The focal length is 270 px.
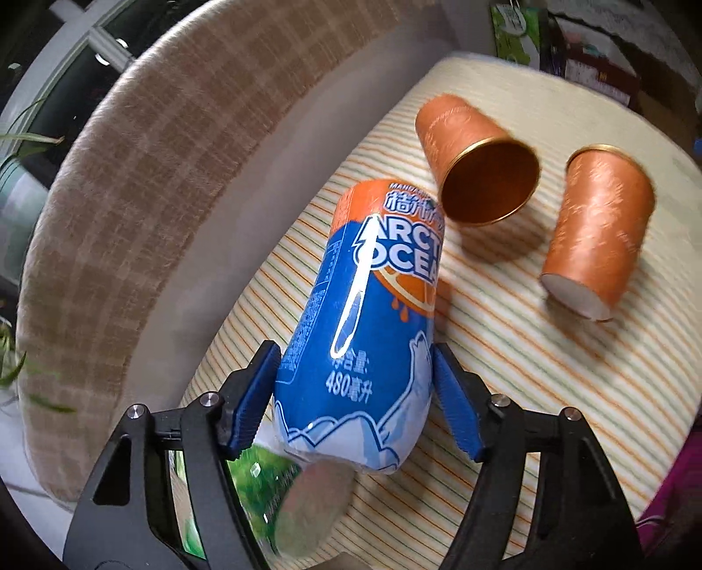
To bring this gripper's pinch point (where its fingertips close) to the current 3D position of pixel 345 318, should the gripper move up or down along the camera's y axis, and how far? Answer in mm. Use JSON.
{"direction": "up", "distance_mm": 21}

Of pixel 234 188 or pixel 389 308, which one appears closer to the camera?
pixel 389 308

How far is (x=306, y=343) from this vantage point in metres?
0.09

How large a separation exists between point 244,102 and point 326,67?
0.10 metres

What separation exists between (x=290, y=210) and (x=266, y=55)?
0.530 feet

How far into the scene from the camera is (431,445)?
14.2cm

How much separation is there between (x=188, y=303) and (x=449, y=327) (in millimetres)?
234

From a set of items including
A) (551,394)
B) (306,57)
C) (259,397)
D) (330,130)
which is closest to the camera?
(259,397)

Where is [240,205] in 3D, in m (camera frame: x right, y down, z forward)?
(-0.102, -0.067, 0.226)

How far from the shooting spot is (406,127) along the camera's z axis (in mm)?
236

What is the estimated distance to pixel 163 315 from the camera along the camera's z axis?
212 mm

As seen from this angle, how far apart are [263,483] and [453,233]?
19.3 centimetres

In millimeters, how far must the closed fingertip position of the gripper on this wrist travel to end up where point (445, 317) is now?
72

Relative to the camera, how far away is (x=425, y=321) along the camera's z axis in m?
0.10

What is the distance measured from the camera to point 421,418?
87 millimetres

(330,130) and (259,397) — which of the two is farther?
(330,130)

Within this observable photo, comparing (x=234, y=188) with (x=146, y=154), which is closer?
(x=146, y=154)

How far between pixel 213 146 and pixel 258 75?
0.07m

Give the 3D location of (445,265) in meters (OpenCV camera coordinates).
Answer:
(0.064, -0.010, 0.179)

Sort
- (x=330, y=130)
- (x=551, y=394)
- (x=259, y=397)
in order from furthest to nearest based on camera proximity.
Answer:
(x=330, y=130), (x=551, y=394), (x=259, y=397)

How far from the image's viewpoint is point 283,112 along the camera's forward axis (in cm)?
20.5

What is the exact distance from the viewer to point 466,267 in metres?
0.17

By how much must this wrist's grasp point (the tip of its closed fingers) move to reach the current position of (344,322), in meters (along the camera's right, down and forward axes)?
(-0.002, -0.020, -0.038)

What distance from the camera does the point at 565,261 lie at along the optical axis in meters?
0.10

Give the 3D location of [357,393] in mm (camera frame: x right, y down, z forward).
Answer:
(2, 36, 80)

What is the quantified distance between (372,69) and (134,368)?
1.385 feet

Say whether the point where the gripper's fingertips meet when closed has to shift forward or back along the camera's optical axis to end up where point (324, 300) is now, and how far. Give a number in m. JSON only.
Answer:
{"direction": "back", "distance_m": 0.028}
